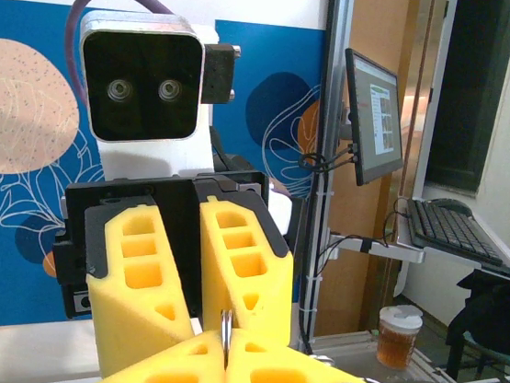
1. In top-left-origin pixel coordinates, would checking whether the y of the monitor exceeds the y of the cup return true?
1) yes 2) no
2
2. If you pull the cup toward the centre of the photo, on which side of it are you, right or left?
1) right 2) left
2
